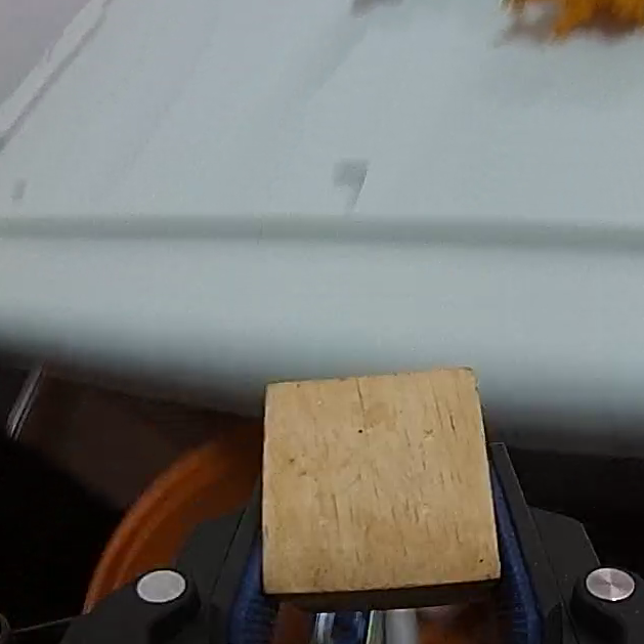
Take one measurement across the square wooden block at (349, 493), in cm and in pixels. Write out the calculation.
True span ≈ 3.5 cm
Edges: (261, 501), (490, 481)
Apparent span = sqrt((490 - 261)^2 + (501 - 481)^2) = 230 px
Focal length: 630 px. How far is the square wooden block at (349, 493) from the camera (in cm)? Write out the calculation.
Distance = focal length * true span / apparent span = 630 * 3.5 / 230 = 9.6 cm
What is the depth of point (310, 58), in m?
0.34
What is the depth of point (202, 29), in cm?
39.7
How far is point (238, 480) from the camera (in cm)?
31.5
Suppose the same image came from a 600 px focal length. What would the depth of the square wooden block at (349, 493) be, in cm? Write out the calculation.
Distance = focal length * true span / apparent span = 600 * 3.5 / 230 = 9.1 cm
